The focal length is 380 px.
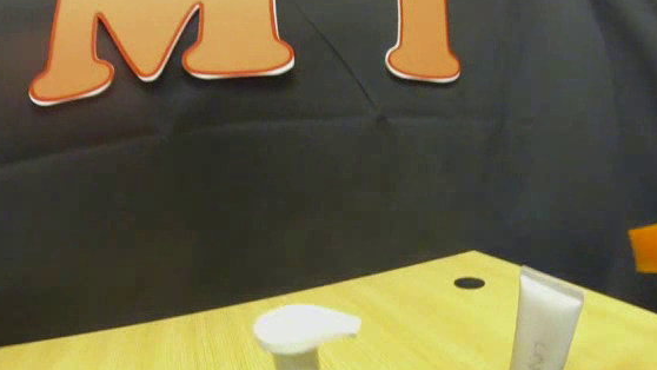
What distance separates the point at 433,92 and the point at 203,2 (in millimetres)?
432

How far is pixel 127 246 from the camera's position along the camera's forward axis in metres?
0.499

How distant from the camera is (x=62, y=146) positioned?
44.1cm

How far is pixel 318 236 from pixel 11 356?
0.586m

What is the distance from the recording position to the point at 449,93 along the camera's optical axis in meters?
0.688

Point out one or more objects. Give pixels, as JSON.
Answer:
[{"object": "tube", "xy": [538, 352]}]

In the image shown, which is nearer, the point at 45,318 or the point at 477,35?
the point at 45,318

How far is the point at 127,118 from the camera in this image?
479 millimetres

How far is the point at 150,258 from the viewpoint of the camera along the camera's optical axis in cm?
51.6

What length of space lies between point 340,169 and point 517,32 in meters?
0.612

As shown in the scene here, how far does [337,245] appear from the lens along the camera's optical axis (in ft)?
2.055

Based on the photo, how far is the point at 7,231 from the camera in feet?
1.431

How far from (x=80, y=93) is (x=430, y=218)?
0.638m

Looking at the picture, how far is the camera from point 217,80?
1.705ft

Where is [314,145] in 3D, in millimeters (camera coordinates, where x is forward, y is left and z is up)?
(592, 21, 71)

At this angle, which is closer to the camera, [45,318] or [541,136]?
[45,318]

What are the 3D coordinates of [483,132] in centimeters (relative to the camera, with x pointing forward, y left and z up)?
(73.3, -31.6, 13.6)

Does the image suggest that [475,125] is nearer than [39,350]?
No
